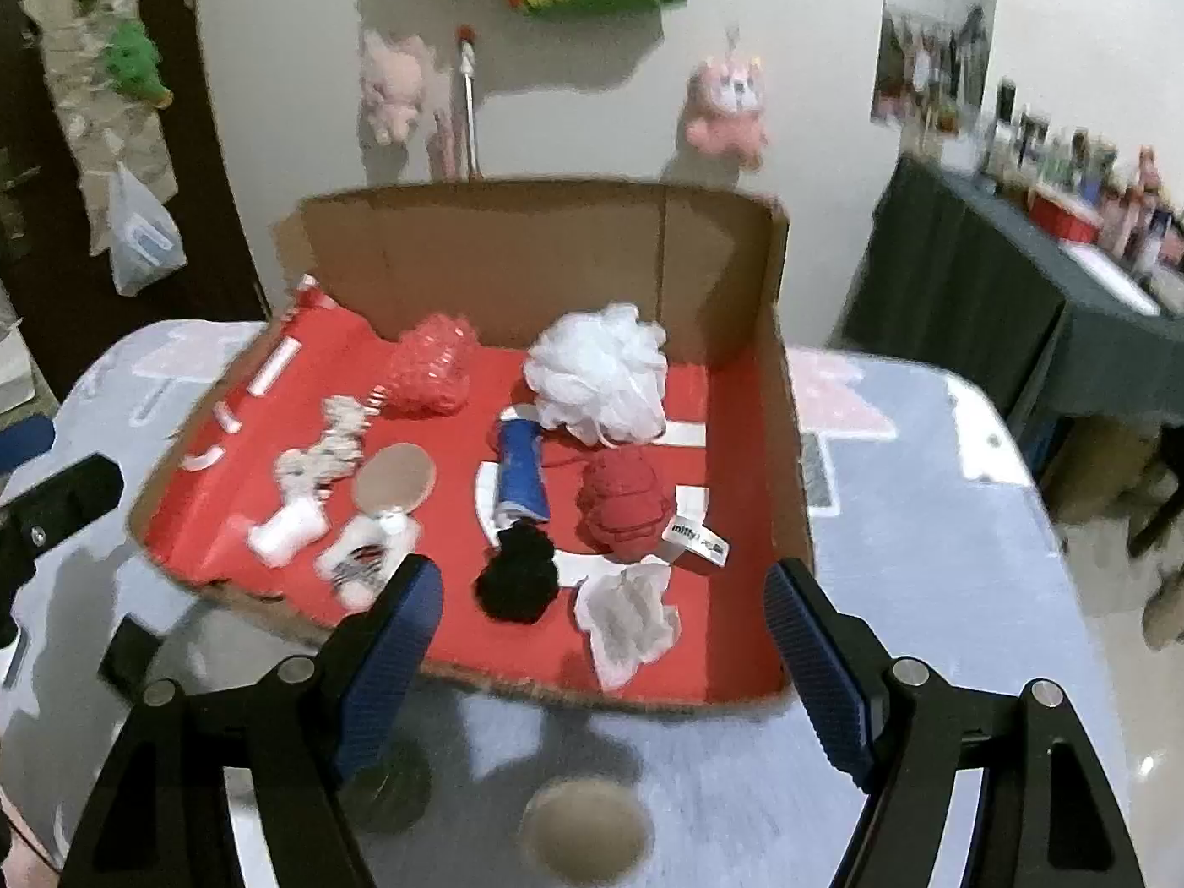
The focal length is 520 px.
Determine the 3D coordinates of the black puff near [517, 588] in the camera frame, defined as x right, y down, z forward, and express them in meters.
Answer: (-0.038, 0.075, 0.233)
Where is the pink plush toy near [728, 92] located with respect to the camera? Answer as x, y, z in meters, with axes x right, y down, z forward.
Answer: (0.257, -0.672, 0.867)
